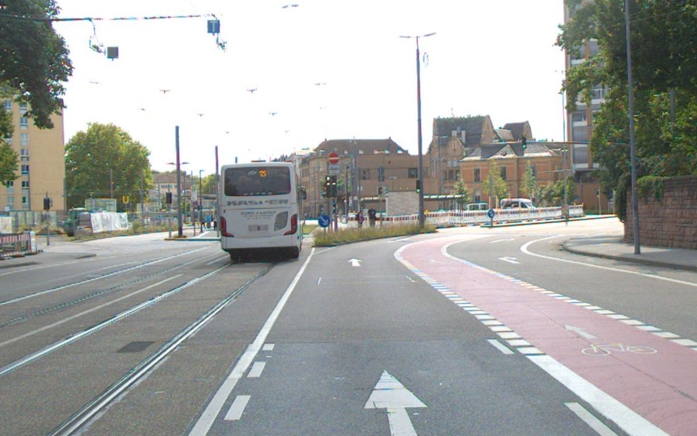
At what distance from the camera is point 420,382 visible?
8.92 meters

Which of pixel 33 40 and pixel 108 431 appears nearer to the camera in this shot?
pixel 108 431

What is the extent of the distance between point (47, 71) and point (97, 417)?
2822 centimetres

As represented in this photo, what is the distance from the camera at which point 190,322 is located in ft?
49.4

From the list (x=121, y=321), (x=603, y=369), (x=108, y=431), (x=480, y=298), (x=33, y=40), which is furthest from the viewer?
(x=33, y=40)

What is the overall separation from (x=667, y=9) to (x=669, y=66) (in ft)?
8.40

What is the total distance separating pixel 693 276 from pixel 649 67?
1571 centimetres

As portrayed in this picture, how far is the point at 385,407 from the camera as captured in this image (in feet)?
25.8

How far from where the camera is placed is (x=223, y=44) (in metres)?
23.8

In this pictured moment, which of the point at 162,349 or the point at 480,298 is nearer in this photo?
the point at 162,349

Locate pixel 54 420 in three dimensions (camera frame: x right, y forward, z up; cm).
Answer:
(-222, 780, -146)

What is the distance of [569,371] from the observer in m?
9.35

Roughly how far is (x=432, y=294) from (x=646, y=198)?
2204 cm

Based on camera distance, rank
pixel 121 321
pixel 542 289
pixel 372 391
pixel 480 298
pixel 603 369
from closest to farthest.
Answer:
pixel 372 391, pixel 603 369, pixel 121 321, pixel 480 298, pixel 542 289

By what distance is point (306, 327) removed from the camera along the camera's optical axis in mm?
13807

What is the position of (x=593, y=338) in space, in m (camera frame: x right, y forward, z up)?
(2.86, 11.65, -1.35)

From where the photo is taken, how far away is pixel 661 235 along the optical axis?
3696 centimetres

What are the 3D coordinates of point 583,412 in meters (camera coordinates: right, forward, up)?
(1.79, 7.60, -1.41)

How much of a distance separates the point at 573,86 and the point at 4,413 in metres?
52.5

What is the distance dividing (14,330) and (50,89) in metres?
24.7

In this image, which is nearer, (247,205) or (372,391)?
(372,391)

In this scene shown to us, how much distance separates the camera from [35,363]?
11456mm

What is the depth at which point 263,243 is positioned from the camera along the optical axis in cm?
3348
